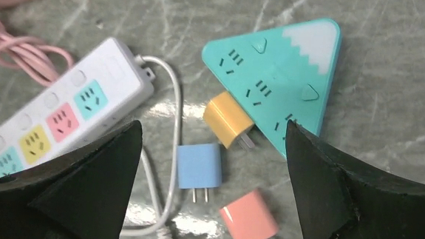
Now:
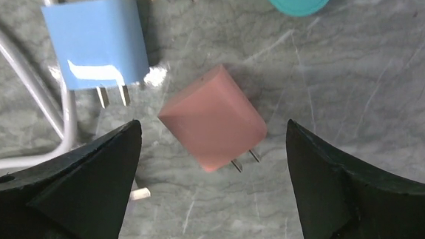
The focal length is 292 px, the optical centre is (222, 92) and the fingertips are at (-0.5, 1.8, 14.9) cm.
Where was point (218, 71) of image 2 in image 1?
[254, 189]
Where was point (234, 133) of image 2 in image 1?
[260, 226]
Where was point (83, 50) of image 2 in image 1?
[190, 168]
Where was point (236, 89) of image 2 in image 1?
[263, 202]
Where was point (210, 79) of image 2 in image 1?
[250, 192]
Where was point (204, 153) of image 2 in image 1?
[240, 237]
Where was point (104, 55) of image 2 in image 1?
[200, 172]
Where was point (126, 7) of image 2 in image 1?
[215, 149]
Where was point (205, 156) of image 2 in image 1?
out of view
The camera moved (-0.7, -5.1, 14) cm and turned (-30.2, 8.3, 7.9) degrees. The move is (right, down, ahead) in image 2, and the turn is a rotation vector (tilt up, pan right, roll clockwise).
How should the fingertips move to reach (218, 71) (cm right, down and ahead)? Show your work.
Same point in image 1: (254, 189)
Lens distortion: small
Corrected for the turn = (254, 189) rotated by (30.2, -8.3, -7.9) degrees = (212, 29)
Parallax in y = 29 - 71 = -42 px
Pixels from centre = 29 - 92 = -63 px
Depth = (focal length × move down - pixels from centre × move ahead) / parallax = (292 × (-5.1) - (-63) × 14) / (-42) = (-1489.2 - (-882)) / (-42) = -607.2 / (-42) = 14.5 cm
Right of the camera = (x - centre x) × depth / focal length = (218 - 222) × 14.5 / 292 = -0.2 cm
Down from the camera = (y - centre y) × depth / focal length = (71 - 92) × 14.5 / 292 = -1.0 cm
Offset = (right, down, depth) - fingertips = (-0.2, -1.0, 14.5) - (-0.5, 1.8, 14.9) = (0.3, -2.8, -0.4) cm
Would closing now pinch that exact spot? no
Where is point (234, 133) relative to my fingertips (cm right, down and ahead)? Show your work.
Same point in image 1: (260, 226)
Lens distortion: small
Corrected for the turn = (260, 226) rotated by (30.2, -8.3, -7.9) degrees = (221, 60)
Parallax in y = 60 - 133 = -73 px
Pixels from centre = 60 - 92 = -32 px
Depth = (focal length × move down - pixels from centre × move ahead) / parallax = (292 × (-5.1) - (-32) × 14) / (-73) = (-1489.2 - (-448)) / (-73) = -1041.2 / (-73) = 14.3 cm
Right of the camera = (x - centre x) × depth / focal length = (234 - 222) × 14.3 / 292 = 0.6 cm
Down from the camera = (y - centre y) × depth / focal length = (133 - 92) × 14.3 / 292 = 2.0 cm
Offset = (right, down, depth) - fingertips = (0.6, 2.0, 14.3) - (-0.5, 1.8, 14.9) = (1.1, 0.2, -0.6) cm
Would closing now pinch that exact spot? yes
